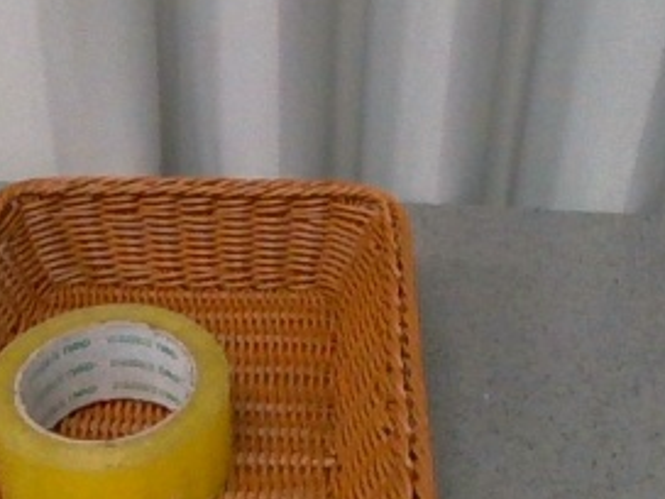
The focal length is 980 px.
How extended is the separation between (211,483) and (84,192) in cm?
21.8

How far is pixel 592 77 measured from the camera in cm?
67.6

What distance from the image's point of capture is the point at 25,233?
0.57 meters

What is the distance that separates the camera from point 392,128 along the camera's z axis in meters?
0.71

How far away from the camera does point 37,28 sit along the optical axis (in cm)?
64.2

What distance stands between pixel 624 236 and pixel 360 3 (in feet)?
0.80

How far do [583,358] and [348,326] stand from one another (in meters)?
0.14

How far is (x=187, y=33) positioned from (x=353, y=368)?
291mm

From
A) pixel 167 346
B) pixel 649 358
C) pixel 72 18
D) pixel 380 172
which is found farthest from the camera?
pixel 380 172

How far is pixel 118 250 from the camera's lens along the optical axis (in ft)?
1.93

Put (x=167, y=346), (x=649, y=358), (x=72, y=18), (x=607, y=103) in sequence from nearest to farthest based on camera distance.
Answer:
(x=167, y=346)
(x=649, y=358)
(x=72, y=18)
(x=607, y=103)

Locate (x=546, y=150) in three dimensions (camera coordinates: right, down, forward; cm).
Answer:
(15.6, -7.3, 72.5)

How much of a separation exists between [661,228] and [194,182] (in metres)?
0.34

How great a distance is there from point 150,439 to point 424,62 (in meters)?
0.36

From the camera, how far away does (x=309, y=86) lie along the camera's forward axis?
0.69 meters

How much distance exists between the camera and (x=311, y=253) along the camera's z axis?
0.59 meters

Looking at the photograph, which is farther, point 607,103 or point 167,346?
point 607,103

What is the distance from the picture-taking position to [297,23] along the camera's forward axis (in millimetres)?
651

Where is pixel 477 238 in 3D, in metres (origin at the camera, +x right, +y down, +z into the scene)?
(0.099, -0.008, 0.680)

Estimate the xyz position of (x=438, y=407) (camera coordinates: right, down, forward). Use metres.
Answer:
(0.056, 0.084, 0.529)

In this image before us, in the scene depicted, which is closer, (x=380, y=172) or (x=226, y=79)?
(x=226, y=79)

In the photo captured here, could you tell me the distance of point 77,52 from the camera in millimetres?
649
